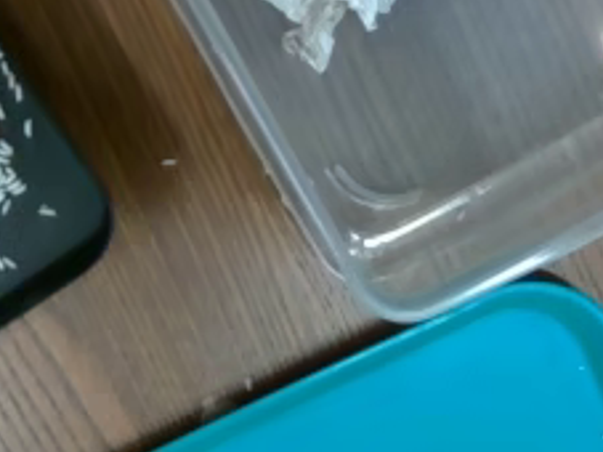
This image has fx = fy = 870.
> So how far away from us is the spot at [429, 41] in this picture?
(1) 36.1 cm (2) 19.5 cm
1
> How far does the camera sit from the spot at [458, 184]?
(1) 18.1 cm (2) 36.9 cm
2
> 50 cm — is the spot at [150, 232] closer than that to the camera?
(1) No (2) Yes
2
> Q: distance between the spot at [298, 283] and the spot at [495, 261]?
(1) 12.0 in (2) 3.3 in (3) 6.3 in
2
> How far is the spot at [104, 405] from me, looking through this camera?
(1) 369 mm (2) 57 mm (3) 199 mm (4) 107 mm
1
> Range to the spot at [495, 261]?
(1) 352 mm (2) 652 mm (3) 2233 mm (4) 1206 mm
1
